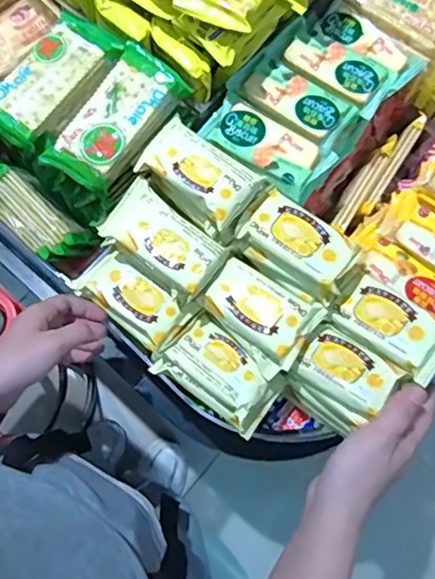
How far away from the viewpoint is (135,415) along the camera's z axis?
139.2 centimetres

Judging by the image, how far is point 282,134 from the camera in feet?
1.624

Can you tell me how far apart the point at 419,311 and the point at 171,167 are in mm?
235

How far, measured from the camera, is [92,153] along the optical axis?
1.511 ft

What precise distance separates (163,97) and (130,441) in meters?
1.043

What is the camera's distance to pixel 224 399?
0.496 m

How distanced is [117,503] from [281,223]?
0.874 feet

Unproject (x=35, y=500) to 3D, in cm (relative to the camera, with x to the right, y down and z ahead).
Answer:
(-12.3, 14.1, 38.2)

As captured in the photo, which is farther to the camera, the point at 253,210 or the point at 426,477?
the point at 426,477

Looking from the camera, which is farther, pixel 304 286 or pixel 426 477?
pixel 426 477

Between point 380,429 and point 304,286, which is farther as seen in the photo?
point 304,286

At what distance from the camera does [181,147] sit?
46.3 cm

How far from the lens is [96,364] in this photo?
1404 mm

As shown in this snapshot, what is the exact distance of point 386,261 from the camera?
535 mm

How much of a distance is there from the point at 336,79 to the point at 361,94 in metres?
0.027

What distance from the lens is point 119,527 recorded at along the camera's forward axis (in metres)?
0.432

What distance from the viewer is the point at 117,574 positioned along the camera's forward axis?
371mm

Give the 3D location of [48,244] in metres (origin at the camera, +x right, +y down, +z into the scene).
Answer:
(-0.168, -0.045, 0.545)

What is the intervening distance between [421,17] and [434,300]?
29.2 centimetres

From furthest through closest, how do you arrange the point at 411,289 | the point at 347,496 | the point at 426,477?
the point at 426,477, the point at 411,289, the point at 347,496

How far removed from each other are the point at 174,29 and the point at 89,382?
1.075 m

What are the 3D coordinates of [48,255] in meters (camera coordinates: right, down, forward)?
(-0.165, -0.034, 0.537)

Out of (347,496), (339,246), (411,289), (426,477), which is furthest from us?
(426,477)
